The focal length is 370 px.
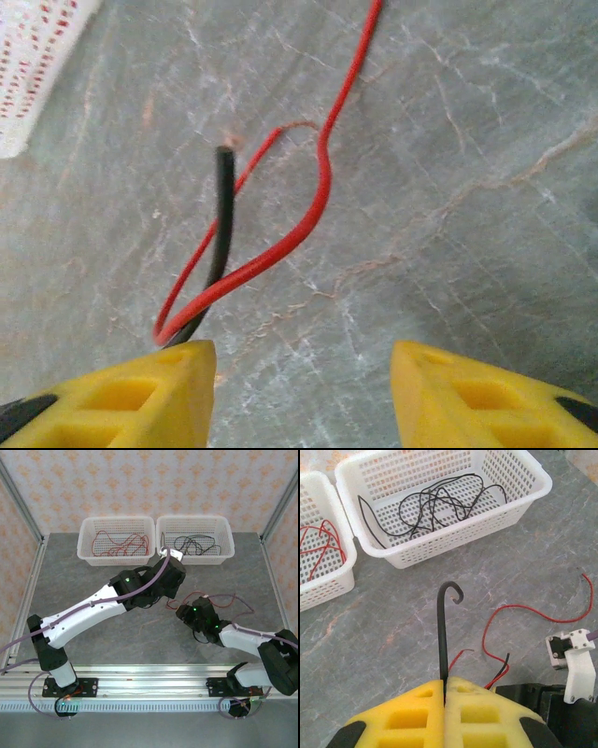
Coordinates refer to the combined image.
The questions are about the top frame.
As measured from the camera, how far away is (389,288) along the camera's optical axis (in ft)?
0.397

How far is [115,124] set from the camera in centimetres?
26.8

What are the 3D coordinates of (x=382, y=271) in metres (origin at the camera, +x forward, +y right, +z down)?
(0.123, 0.027, 0.017)

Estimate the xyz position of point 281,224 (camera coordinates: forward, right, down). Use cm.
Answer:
(15.4, -0.9, 0.1)

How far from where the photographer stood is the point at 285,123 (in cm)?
15.3

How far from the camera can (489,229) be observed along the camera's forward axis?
101 mm

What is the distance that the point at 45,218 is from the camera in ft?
1.248

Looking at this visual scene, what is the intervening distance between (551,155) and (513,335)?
4.8 centimetres

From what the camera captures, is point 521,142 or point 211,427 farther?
point 211,427

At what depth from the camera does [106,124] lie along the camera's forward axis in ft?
0.912

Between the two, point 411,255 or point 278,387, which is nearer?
point 411,255

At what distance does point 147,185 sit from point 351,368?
17.3cm

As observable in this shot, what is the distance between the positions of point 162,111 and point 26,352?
37.7 cm

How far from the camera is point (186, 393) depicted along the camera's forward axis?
7.2cm

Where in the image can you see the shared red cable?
(325, 177)

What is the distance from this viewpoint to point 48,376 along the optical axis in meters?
0.364

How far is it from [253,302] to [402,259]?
2.98 inches

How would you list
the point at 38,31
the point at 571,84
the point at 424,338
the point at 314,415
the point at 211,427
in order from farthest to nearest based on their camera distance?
the point at 38,31 → the point at 211,427 → the point at 314,415 → the point at 424,338 → the point at 571,84
